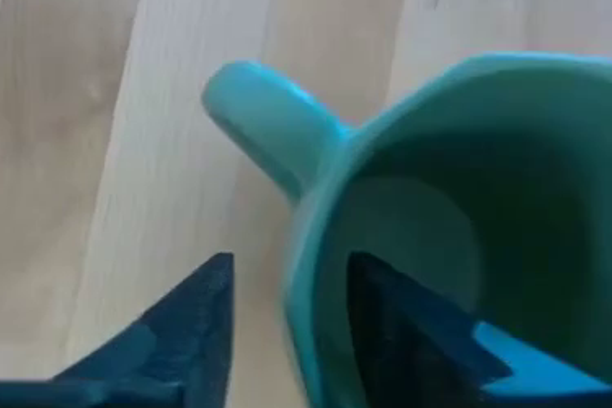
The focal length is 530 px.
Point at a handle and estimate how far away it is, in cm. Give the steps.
Pixel: (270, 116)
Opposite edges: (244, 149), (303, 91)
Apparent size = √((303 - 244)² + (149 - 91)²) = 83 px
True size ≈ 1.8 cm
Depth = focal length · true size / apparent size = 530 · 1.8 / 83 = 11.5 cm
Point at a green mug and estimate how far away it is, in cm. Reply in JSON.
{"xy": [541, 185], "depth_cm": 13.6}
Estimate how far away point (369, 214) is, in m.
0.178
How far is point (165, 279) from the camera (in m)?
0.179
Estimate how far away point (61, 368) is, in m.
0.175
